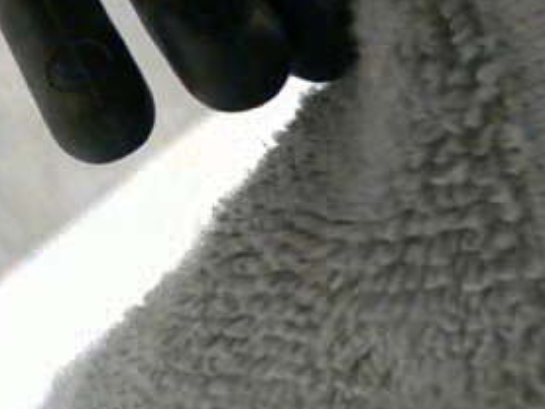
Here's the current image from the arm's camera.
1. Along the camera's optical axis, how much farther is the spot at pixel (189,168) than the spot at pixel (52,362)?
[A] 6 centimetres
[B] 13 centimetres
B
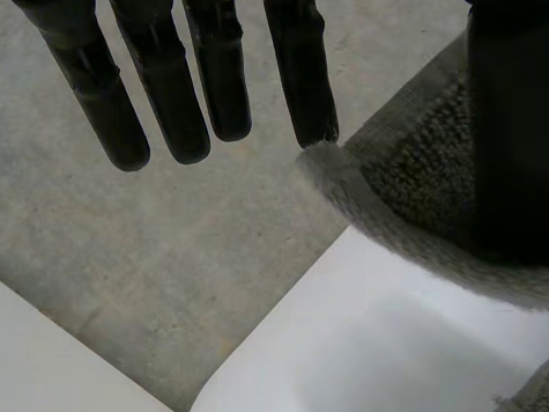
2. Along the camera's optical axis, how much farther is the spot at pixel (273,361) than the spot at pixel (1,362)?
[A] 4 centimetres
[B] 6 centimetres
[C] 2 centimetres
[D] 1 centimetre
B
